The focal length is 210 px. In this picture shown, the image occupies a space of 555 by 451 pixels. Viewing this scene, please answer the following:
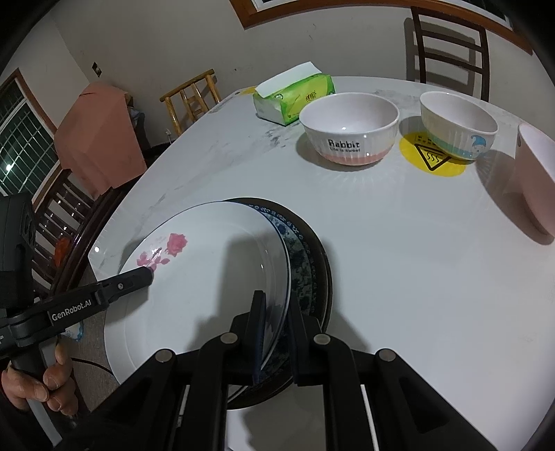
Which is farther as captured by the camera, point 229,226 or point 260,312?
point 229,226

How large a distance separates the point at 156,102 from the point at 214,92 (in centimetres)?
88.3

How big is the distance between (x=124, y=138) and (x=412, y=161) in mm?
2169

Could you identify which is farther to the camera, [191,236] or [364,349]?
[191,236]

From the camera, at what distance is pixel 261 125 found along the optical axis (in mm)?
365

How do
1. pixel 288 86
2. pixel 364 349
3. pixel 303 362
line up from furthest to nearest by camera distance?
pixel 288 86, pixel 364 349, pixel 303 362

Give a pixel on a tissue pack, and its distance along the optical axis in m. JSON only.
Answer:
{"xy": [295, 97], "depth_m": 0.296}

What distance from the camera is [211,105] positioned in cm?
122.7

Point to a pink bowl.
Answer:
(534, 180)

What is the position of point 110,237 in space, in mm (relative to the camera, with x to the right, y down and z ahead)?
(-351, -5, 361)

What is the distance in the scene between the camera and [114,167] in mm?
1506

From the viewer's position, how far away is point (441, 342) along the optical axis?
0.108 m

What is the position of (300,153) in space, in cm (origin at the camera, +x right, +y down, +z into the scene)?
(3.6, -11.8, 27.4)

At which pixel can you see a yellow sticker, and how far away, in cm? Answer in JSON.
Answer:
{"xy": [433, 160], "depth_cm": 19.4}

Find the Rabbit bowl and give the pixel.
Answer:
(348, 128)

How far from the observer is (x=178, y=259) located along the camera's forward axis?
18.5 cm

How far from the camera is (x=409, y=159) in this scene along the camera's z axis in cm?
20.7

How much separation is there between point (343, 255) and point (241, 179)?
0.179 meters

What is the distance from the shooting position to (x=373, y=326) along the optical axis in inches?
5.38

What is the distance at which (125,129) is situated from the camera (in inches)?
55.72

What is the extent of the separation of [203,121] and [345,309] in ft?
1.957

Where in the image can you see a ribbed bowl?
(457, 125)
